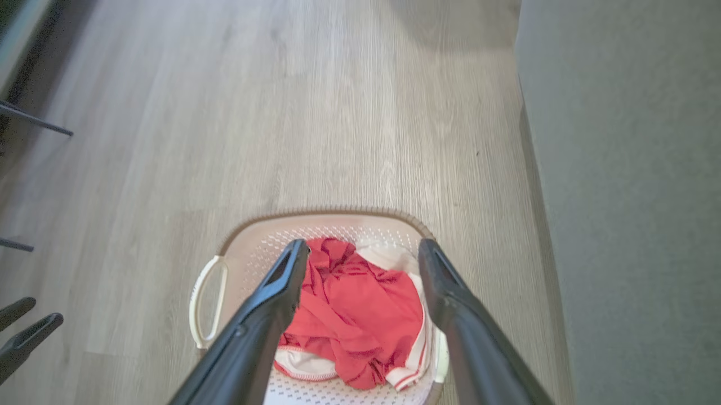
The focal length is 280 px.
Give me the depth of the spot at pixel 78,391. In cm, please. 55.3 cm
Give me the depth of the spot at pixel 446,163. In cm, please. 46.4 cm
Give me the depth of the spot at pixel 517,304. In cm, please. 37.2 cm
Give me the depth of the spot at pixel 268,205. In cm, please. 55.3 cm
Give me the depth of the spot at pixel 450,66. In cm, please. 52.2 cm
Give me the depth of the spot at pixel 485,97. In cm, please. 48.0 cm
